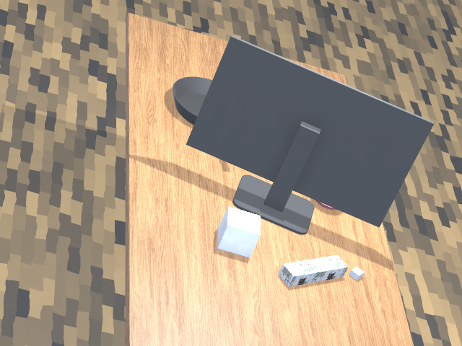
distance from the monitor at pixel 304,139 to the surface at 106,245?
A) 0.55m
B) 1.20m
C) 0.25m
Answer:
B
Length of the straight line joining the box at pixel 312,270 and the block at pixel 356,273?
A) 0.15m
B) 0.11m
Answer:
A
Distance of the monitor at pixel 304,139 from the lens?
A) 1.64m
B) 3.56m
Answer:
B
Nearer to camera: the surface at 42,73, or the surface at 385,298?
A) the surface at 385,298
B) the surface at 42,73
Answer:
A
For the surface at 356,12 and the block at pixel 356,273, whose distance to the camera is larger?
A) the surface at 356,12
B) the block at pixel 356,273
Answer:
A
